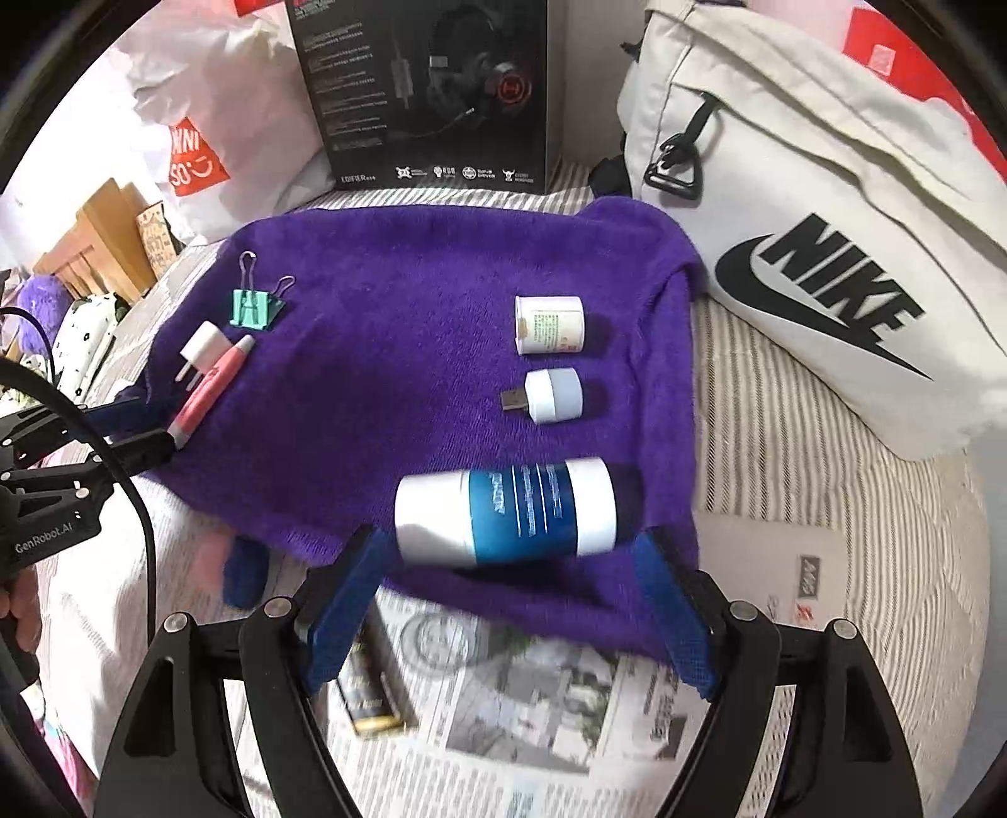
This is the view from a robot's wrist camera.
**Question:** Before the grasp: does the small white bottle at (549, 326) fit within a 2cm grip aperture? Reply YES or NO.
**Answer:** NO

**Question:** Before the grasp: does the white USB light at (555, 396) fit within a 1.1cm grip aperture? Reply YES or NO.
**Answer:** NO

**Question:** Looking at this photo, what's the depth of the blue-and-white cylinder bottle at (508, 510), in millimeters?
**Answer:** 125mm

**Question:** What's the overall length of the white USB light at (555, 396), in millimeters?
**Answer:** 36mm

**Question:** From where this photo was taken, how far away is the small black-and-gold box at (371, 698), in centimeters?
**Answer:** 12.0cm

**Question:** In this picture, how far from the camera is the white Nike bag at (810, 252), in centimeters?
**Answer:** 13.8cm

